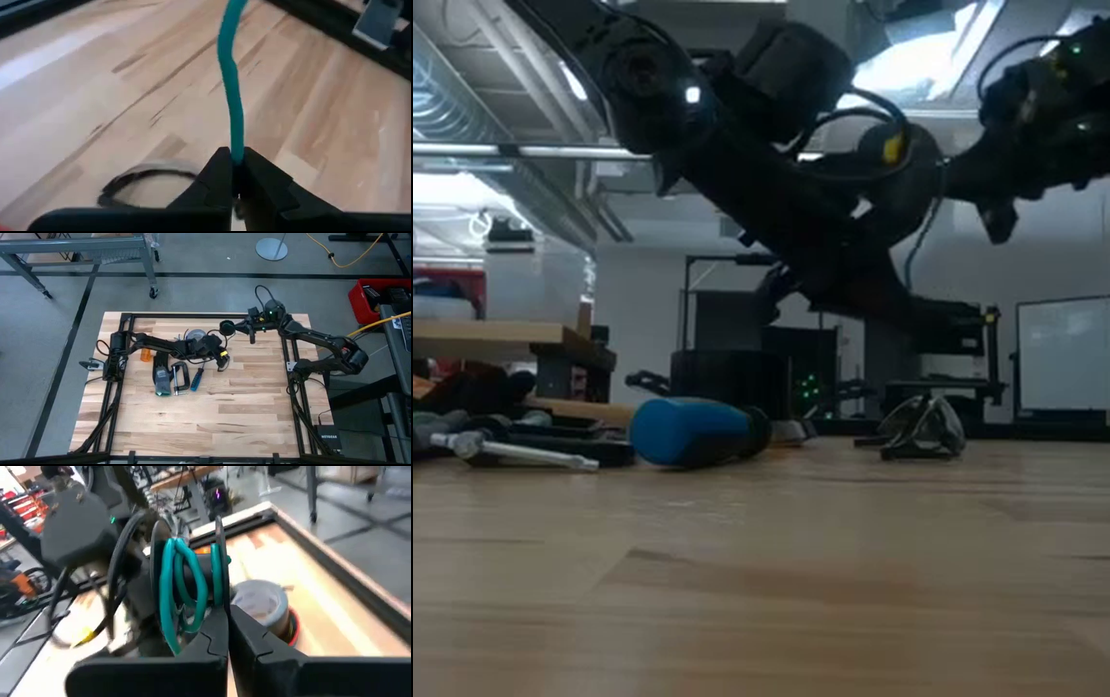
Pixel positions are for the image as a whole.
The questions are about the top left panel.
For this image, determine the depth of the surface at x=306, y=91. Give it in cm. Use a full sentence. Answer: Measured from the camera, the surface at x=306, y=91 is 29 centimeters away.
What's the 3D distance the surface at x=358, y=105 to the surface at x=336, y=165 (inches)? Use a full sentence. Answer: Measured in 3D, the distance from the surface at x=358, y=105 to the surface at x=336, y=165 is 4 inches.
